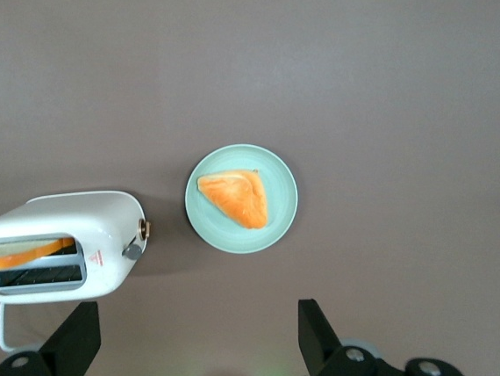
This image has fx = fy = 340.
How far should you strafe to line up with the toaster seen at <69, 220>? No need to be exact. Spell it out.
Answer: Left by twenty-one centimetres
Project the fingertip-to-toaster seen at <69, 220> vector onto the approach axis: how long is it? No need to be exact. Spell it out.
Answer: Thirty-one centimetres
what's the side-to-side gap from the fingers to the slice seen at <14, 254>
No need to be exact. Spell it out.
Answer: Left by twenty-five centimetres
